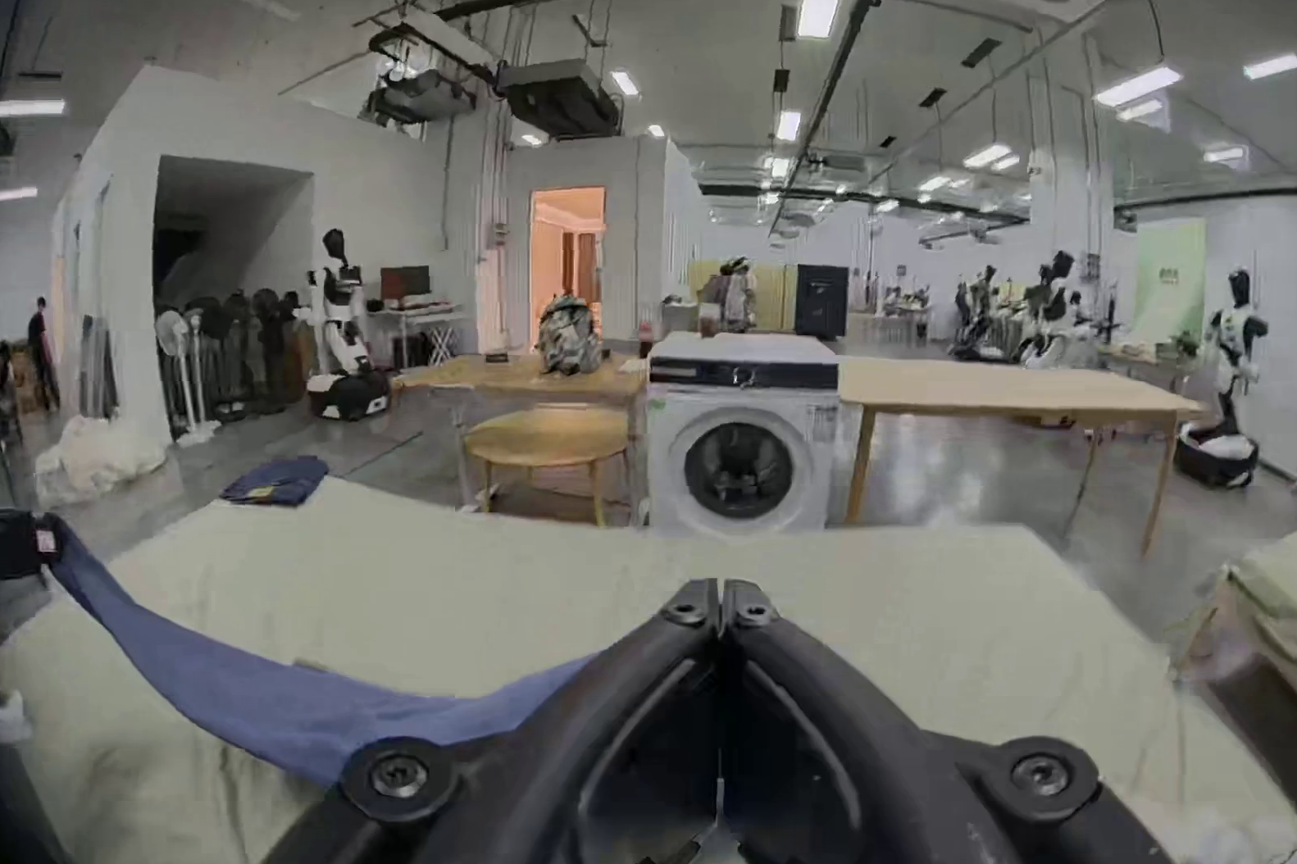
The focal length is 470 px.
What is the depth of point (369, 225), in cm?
432.2
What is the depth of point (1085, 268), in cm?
484.8
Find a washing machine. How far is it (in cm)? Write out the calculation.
Location: (742, 409)
Opposite edges: (646, 433), (834, 437)
Apparent span = sqrt((834 - 646)**2 + (437 - 433)**2) = 188 px
Real span ~ 58.5 cm
Depth = focal length * real span / apparent span = 470 * 58.5 / 188 = 146.2 cm
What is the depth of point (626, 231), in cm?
610.6
